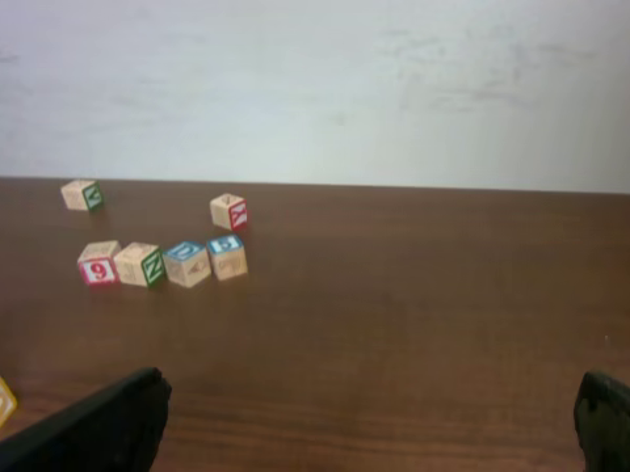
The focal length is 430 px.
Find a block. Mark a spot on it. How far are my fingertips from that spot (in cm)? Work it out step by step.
Where the fingertips would meet: pixel (368, 390), depth ~ 9.5 cm
Block: pixel (184, 257), depth ~ 40.0 cm
Ahead = object depth - fingertip depth = 40.0 - 9.5 = 30.5 cm
Right of the fingertips ~ -17.4 cm
Down from the fingertips ~ -1.3 cm
Distance = sqrt(ahead**2 + right**2 + down**2) = sqrt(30.5**2 + (-17.4)**2 + (-1.3)**2) = 35.1 cm
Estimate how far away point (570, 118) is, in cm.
56.5
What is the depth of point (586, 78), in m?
0.538
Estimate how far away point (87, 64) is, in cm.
57.2
